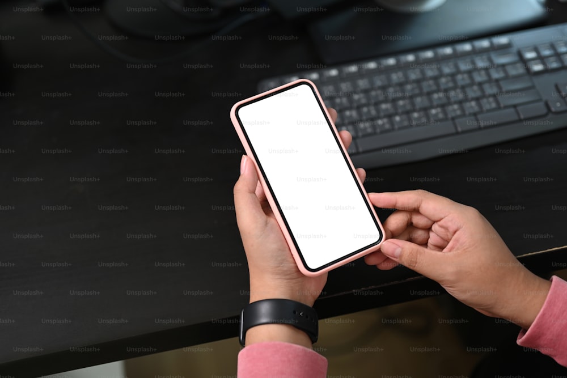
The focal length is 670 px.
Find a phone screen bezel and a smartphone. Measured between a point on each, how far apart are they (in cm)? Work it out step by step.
Phone screen bezel: at (345, 161), depth ≈ 55.9 cm
Smartphone: at (307, 177), depth ≈ 55.2 cm
Gap in the image plane ≈ 3.5 cm
Depth gap = 55.9 − 55.2 = 0.7 cm
Straight-line distance = √(gap in the image plane² + depth gap²) = √(3.5² + 0.7²) = 3.6 cm
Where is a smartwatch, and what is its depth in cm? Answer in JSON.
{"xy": [279, 317], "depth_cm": 51.7}
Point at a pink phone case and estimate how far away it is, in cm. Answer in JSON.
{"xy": [271, 198], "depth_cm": 54.1}
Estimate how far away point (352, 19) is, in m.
0.687
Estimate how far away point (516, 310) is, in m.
0.538
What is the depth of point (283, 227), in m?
0.535
